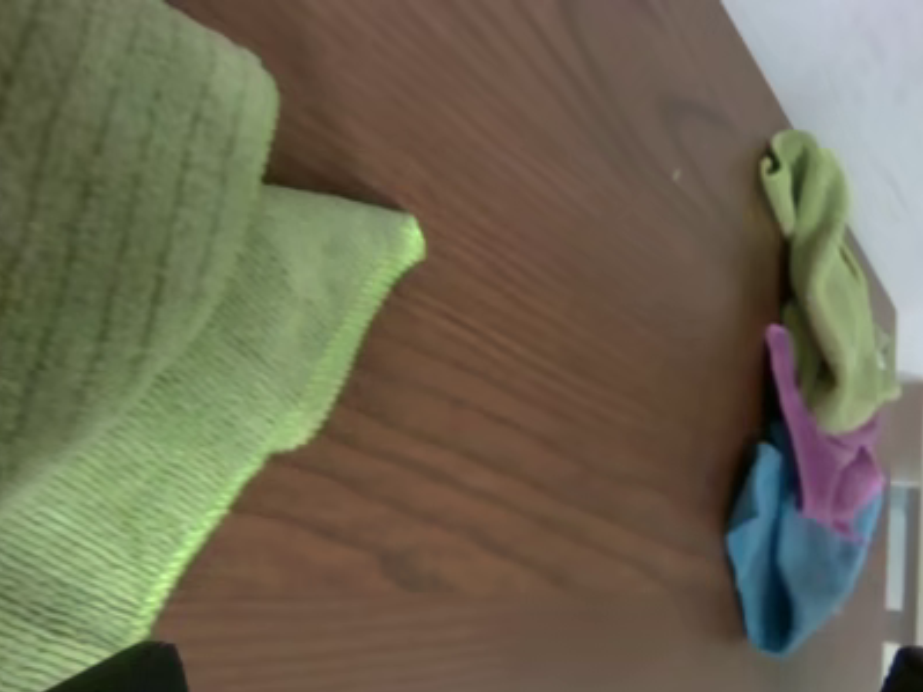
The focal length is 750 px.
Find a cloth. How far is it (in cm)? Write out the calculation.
Pixel: (847, 350)
Endpoints: (792, 130), (859, 425)
Span in pixels = √((859 - 792)² + (425 - 130)²) = 303 px
Actual span ≈ 21.8 cm
Distance from the camera = focal length · actual span / span in pixels = 750 · 21.8 / 303 = 54.0 cm
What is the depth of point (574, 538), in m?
0.32
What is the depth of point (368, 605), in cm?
22.3
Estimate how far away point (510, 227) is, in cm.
27.9
